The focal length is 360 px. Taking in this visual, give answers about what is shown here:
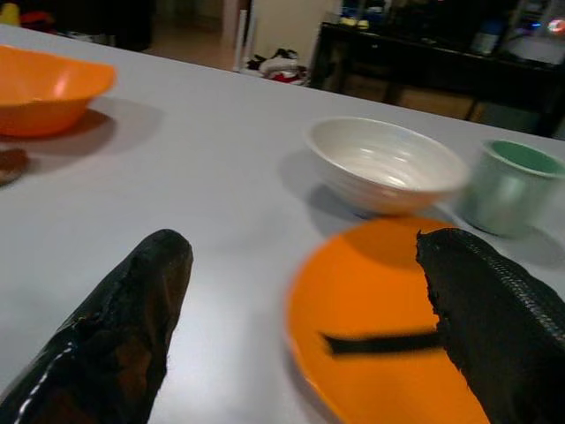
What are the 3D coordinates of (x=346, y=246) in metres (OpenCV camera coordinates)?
(0.053, 0.031, 0.297)

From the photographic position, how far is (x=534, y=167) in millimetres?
373

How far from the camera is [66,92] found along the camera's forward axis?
430 mm

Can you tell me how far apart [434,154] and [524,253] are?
130 millimetres

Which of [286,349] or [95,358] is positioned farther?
[286,349]

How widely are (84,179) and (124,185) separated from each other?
3.8cm

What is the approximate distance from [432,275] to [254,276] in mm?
186

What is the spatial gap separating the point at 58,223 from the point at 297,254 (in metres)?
0.191

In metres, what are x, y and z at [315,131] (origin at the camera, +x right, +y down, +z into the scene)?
(0.034, -0.080, 0.369)

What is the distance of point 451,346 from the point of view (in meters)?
0.087

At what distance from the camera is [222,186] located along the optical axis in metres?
0.362

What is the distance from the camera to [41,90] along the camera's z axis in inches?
16.89

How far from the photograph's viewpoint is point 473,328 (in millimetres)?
77

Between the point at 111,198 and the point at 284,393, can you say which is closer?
the point at 284,393

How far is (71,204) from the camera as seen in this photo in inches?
11.99

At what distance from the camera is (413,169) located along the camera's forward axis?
387 mm

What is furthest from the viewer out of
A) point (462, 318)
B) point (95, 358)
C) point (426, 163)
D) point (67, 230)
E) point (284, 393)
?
point (426, 163)

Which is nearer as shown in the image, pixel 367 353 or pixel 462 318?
pixel 462 318

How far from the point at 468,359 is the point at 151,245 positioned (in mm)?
76

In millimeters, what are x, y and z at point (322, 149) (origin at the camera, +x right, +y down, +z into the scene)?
(42, -63, 378)

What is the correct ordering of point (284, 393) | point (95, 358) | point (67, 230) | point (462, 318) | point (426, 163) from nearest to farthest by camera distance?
point (95, 358) < point (462, 318) < point (284, 393) < point (67, 230) < point (426, 163)

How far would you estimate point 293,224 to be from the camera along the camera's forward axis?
327mm
